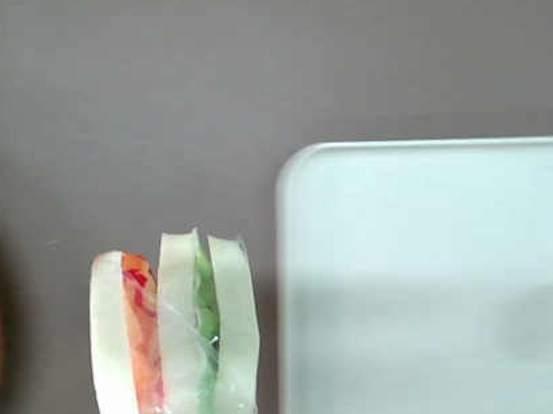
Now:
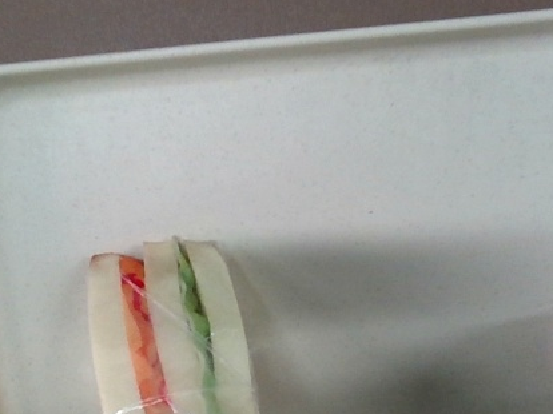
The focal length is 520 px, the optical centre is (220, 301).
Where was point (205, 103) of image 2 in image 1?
[422, 165]
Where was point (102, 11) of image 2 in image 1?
[377, 117]
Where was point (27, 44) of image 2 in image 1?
[337, 129]
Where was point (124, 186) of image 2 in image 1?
[376, 202]
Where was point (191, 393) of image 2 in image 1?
moved
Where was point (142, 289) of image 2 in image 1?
moved
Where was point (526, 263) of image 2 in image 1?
out of view
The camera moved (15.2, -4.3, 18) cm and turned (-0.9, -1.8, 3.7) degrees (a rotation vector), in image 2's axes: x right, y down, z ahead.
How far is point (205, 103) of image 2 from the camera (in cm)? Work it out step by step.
Same point in image 1: (422, 165)
Lens distortion: small
Without the rotation = (422, 165) rotated by (0.9, 1.8, -3.7) degrees = (432, 141)
Parallax in x = 432 - 205 = 227 px
Pixels from centre = 432 - 220 = 212 px
Depth = (focal length * move right - pixels from centre * move ahead) / parallax = (520 * 15.2 - 212 * 18) / 227 = (7904 - 3816) / 227 = 4088 / 227 = 18.0 cm
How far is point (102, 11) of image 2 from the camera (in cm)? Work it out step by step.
Same point in image 1: (377, 117)
Lens distortion: small
Without the rotation = (377, 117) rotated by (0.9, 1.8, -3.7) degrees = (383, 95)
Parallax in x = 383 - 102 = 281 px
Pixels from centre = 383 - 220 = 163 px
Depth = (focal length * move right - pixels from centre * move ahead) / parallax = (520 * 15.2 - 163 * 18) / 281 = (7904 - 2934) / 281 = 4970 / 281 = 17.7 cm
